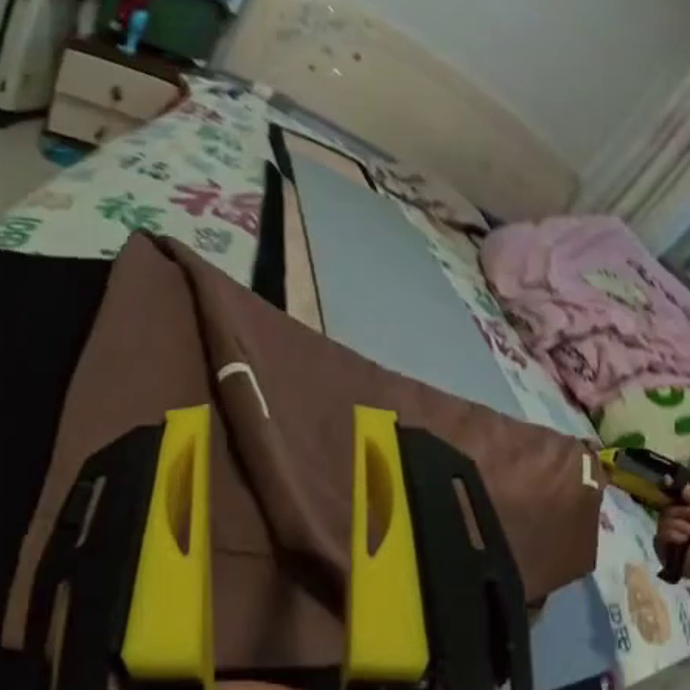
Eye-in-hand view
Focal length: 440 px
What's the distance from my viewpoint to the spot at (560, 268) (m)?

It's roughly 1.865 m from the lens.

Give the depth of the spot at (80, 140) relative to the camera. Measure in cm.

Roughly 201.7 cm.

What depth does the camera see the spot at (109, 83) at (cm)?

The depth is 184.9 cm.

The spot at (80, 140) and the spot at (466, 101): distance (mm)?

Close to 2508 mm.

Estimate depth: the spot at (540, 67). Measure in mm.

It's 2750 mm away.

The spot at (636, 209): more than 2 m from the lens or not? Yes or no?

Yes

